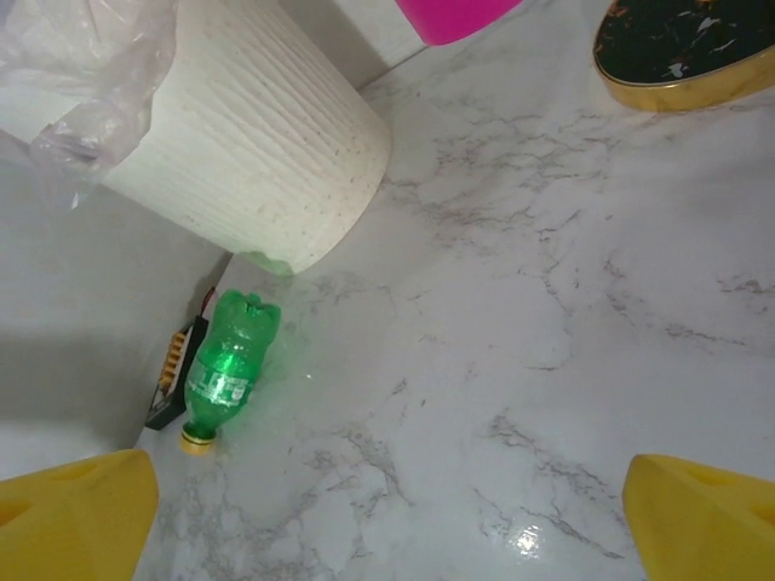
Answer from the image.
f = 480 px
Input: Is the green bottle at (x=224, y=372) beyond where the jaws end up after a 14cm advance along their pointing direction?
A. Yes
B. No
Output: A
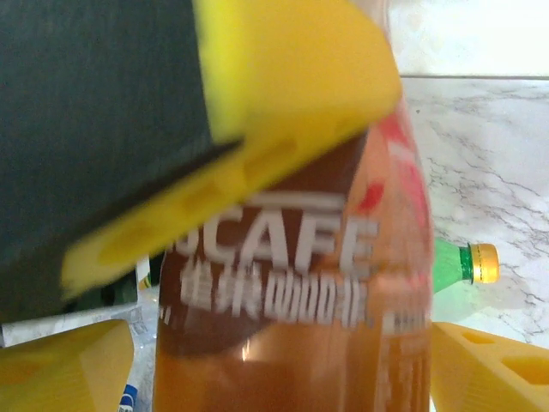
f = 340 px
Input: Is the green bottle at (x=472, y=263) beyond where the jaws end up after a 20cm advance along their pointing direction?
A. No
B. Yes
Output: A
